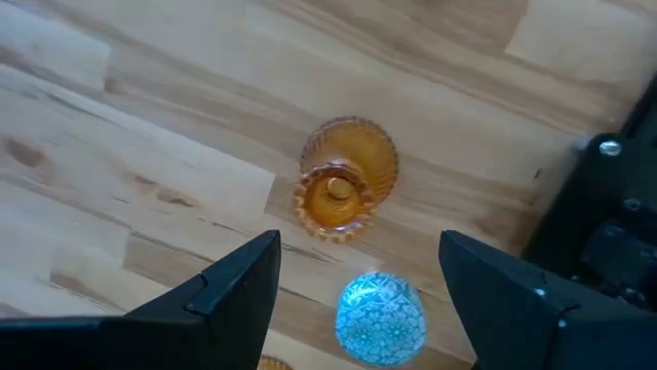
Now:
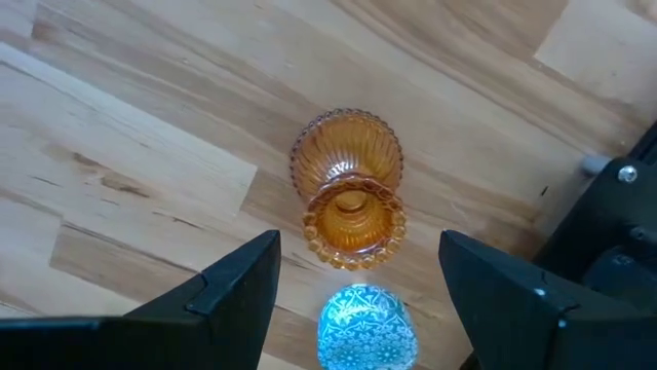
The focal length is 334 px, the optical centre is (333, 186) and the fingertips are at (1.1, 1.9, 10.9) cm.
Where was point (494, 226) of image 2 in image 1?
[493, 211]
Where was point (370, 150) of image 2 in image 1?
[362, 149]
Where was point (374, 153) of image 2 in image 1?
[366, 152]
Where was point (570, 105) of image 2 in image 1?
[550, 91]
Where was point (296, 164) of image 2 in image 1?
[305, 168]
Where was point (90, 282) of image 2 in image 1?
[153, 280]
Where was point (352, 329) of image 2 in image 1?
[362, 309]
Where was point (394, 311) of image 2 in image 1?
[400, 292]
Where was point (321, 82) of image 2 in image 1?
[320, 97]
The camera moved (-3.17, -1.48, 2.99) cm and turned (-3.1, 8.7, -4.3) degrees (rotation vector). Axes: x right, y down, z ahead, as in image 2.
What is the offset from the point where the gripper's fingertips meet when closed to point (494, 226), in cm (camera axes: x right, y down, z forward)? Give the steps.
Same point in image 1: (493, 211)
Lens distortion: small
Without the rotation = (493, 211) rotated by (3.1, -8.7, 4.3) degrees = (433, 201)
Shift in x = 433 - 494 = -61 px
Pixels from centre = 433 - 333 = 100 px
Depth = (focal length × move right - pixels from centre × move ahead) / shift = (334 × (-3.17) - 100 × 2.99) / (-61) = (-1058.78 - 299) / (-61) = -1357.78 / (-61) = 22.3 cm
Right of the camera = (x - centre x) × depth / focal length = (494 - 333) × 22.3 / 334 = 10.7 cm
Down from the camera = (y - centre y) × depth / focal length = (226 - 186) × 22.3 / 334 = 2.7 cm
From the fingertips = (right, down, depth) - fingertips = (10.7, 2.7, 22.3) - (1.1, 1.9, 10.9) = (9.6, 0.8, 11.4) cm
Between the fingers? no
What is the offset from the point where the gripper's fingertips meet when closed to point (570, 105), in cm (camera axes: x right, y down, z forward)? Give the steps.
Same point in image 1: (550, 91)
Lens distortion: small
Without the rotation = (550, 91) rotated by (3.1, -8.7, 4.3) degrees = (493, 94)
Shift in x = 493 - 570 = -77 px
Pixels from centre = 493 - 333 = 160 px
Depth = (focal length × move right - pixels from centre × move ahead) / shift = (334 × (-3.17) - 160 × 2.99) / (-77) = (-1058.78 - 478.4) / (-77) = -1537.18 / (-77) = 20.0 cm
Right of the camera ≈ 14.4 cm
Down from the camera ≈ -4.9 cm
From the fingertips = (right, down, depth) - fingertips = (14.4, -4.9, 20.0) - (1.1, 1.9, 10.9) = (13.3, -6.8, 9.1) cm
Between the fingers? no
